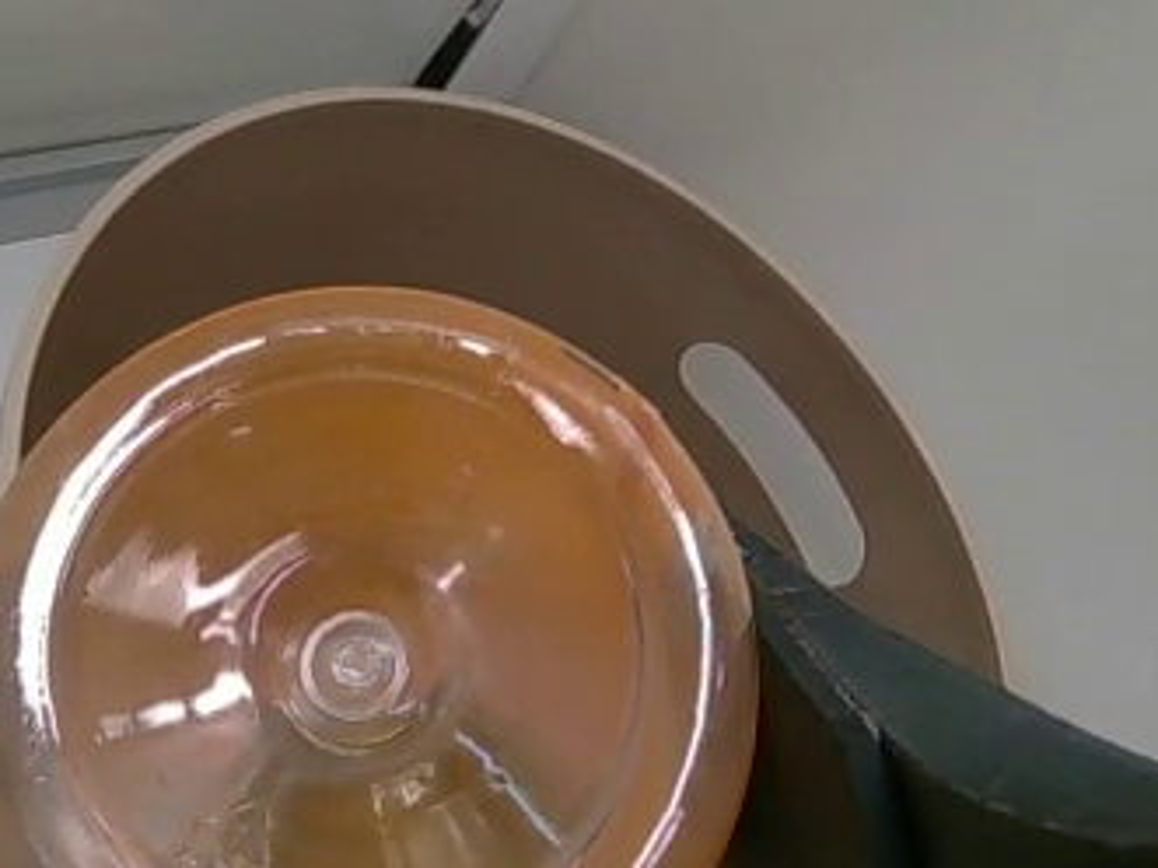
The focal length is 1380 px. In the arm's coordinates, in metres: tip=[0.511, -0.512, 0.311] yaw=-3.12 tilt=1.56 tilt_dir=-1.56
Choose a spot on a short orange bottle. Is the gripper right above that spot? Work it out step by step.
Short orange bottle: pixel (355, 677)
Where the gripper would land: (372, 531)
Error right in the picture ≈ -0.013 m
Error up in the picture ≈ -0.030 m
Picture right, in the arm's axes = (cos(yaw), sin(yaw)) = (cos(-3.12), sin(-3.12)) = (-1.000, -0.022)
Picture up, in the arm's axes = (-sin(yaw), cos(yaw)) = (0.022, -1.000)
Move = error right · picture right + error up · picture up = -0.013 · (-1.000, -0.022) + (-0.030) · (0.022, -1.000) = (0.012, 0.030) m
New position = tip + move = (0.511, -0.512) + (0.012, 0.030) = (0.523, -0.482) m
Length of the move = √(0.012² + 0.030²) = 0.032 m
Lined up (within 0.02 m)? 0.032 ≥ 0.02, so no
